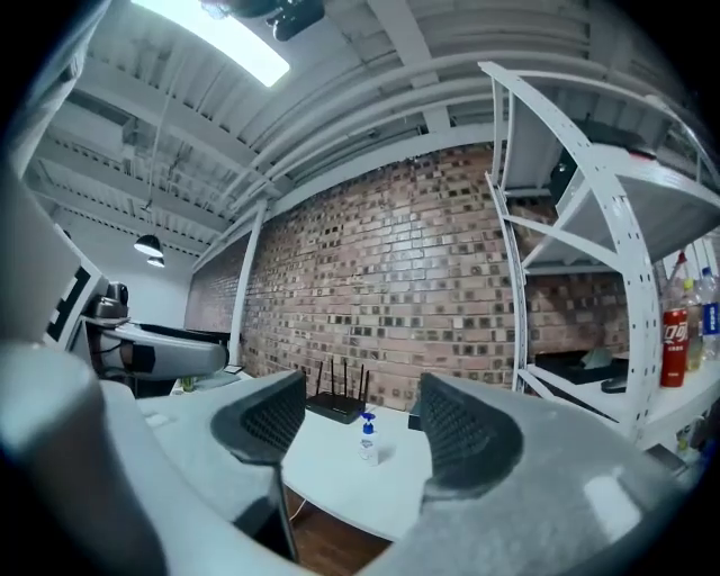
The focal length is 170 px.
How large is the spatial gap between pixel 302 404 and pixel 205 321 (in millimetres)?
3914

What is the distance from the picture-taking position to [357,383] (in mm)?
872

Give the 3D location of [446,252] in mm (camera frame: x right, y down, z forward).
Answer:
(423, -177, 800)

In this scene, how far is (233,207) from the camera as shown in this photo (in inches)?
73.62

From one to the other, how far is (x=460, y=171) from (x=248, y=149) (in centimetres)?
210.9

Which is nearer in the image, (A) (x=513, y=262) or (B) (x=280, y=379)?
(B) (x=280, y=379)

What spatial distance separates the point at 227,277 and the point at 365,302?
98.01 inches

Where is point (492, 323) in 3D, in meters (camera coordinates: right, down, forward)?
(0.565, 0.156, 0.628)

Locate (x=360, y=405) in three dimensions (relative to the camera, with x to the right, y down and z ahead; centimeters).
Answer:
(-0.7, 54.5, 69.4)

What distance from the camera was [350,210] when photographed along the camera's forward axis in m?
1.199

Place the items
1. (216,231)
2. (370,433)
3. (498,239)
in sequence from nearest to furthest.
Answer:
(370,433) → (498,239) → (216,231)

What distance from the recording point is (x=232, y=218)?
272.6cm

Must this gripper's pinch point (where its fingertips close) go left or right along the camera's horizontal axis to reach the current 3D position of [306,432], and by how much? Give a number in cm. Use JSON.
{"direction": "left", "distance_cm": 19.8}

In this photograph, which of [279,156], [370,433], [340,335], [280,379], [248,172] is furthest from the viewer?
[279,156]

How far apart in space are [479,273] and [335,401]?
0.909 metres

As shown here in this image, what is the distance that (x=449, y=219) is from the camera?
824mm

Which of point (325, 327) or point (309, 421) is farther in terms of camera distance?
point (325, 327)

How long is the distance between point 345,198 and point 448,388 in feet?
4.652

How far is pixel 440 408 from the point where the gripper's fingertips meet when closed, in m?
0.059

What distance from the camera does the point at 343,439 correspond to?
48.7 cm

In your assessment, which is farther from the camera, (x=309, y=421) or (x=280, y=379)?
(x=309, y=421)

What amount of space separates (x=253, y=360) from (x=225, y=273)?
1.783m

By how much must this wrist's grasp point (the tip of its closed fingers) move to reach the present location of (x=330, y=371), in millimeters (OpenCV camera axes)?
(-188, 464, 866)

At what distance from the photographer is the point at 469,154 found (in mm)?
823

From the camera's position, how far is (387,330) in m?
0.863

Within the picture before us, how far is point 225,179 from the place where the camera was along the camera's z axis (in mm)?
1781

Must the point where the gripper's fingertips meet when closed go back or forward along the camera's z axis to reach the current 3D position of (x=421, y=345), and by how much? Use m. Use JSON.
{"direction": "forward", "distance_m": 0.655}
